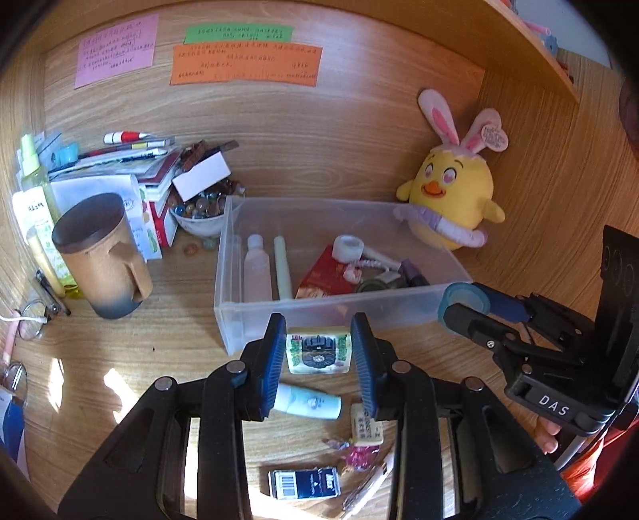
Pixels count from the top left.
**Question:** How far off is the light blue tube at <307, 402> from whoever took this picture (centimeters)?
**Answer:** 17.9 centimeters

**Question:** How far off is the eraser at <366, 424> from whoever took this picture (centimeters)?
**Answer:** 16.8 centimeters

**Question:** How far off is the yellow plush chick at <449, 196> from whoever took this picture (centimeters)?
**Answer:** 32.8 centimeters

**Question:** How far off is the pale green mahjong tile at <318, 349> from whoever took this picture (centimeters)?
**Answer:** 12.4 centimeters

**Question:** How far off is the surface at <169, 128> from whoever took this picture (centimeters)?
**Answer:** 27.3 centimeters

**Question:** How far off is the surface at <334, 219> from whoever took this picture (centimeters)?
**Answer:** 32.9 centimeters

